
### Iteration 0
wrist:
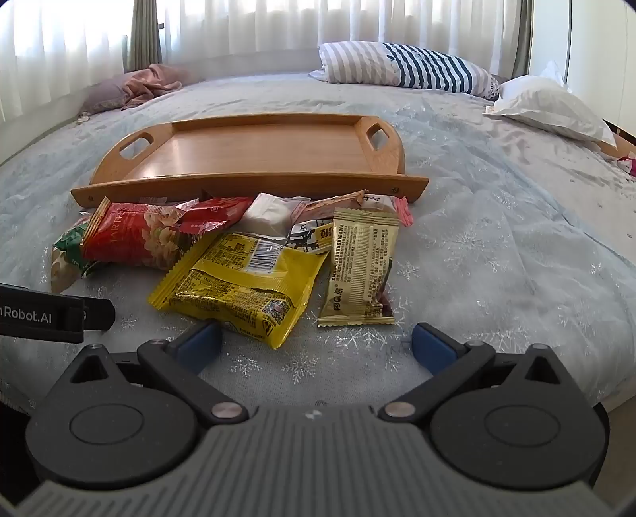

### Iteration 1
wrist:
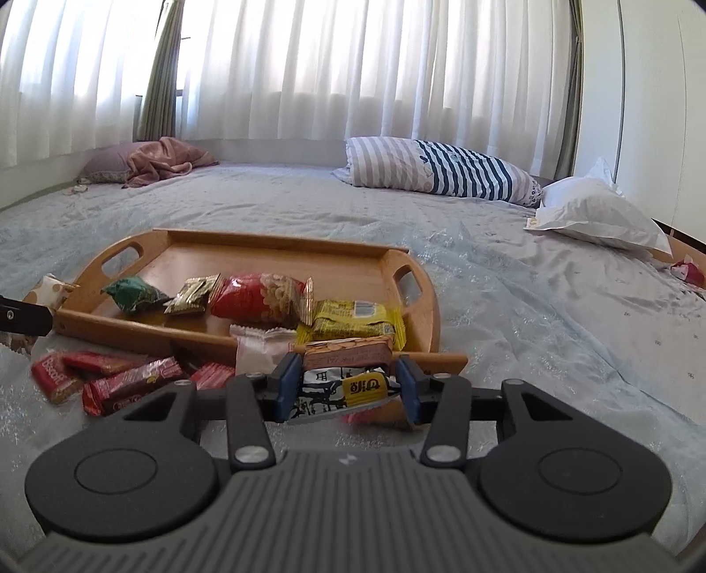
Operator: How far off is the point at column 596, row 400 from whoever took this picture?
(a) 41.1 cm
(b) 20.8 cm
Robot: b
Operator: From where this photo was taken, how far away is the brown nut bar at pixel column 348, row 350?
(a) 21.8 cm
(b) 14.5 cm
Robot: b
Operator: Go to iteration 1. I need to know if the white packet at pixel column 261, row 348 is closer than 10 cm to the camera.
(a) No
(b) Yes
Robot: a
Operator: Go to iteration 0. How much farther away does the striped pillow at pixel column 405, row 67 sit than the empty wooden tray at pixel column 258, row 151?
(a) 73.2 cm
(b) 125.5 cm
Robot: a
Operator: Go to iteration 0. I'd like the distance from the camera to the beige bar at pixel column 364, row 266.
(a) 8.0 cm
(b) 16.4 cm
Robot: b
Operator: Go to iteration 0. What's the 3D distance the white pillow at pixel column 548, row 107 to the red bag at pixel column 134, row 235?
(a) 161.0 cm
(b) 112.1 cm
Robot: b
